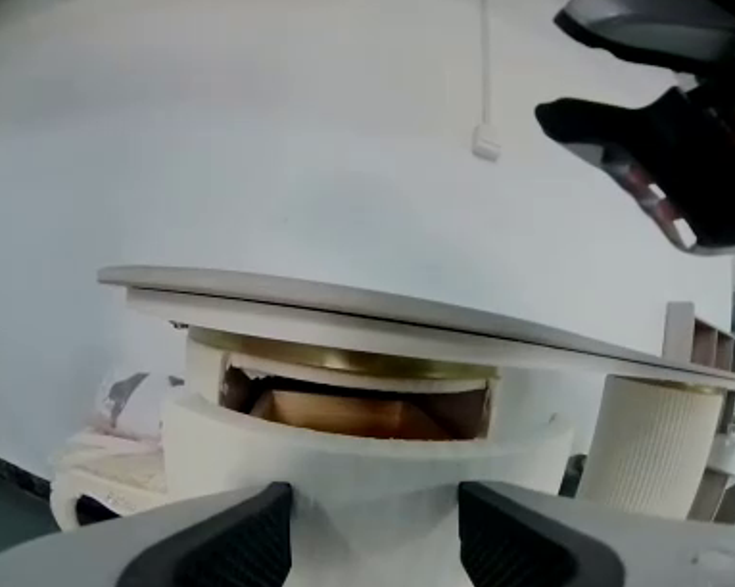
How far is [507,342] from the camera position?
141 millimetres

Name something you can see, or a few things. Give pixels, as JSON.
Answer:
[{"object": "open drawer", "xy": [342, 446]}]

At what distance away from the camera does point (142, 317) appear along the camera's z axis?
2.167 feet

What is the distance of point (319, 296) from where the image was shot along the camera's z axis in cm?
11.2

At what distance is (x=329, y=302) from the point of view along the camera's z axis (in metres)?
0.114

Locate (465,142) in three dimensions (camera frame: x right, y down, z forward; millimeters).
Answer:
(289, -466, 833)

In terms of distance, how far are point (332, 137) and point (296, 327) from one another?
0.795 m

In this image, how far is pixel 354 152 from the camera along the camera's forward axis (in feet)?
2.558

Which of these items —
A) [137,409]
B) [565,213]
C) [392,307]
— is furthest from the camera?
[565,213]

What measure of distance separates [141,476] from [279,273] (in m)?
0.535

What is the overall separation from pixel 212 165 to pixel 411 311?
829mm

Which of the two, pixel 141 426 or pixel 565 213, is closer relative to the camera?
pixel 141 426

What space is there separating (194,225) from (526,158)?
3.304ft

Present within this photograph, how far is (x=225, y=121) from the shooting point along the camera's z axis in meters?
0.744

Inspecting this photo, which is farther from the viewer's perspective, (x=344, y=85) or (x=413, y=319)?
(x=344, y=85)

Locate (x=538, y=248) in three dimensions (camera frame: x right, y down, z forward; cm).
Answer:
(52.7, -15.5, 83.2)

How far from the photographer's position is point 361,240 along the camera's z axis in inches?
29.73

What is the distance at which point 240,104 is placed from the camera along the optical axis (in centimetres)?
75.5
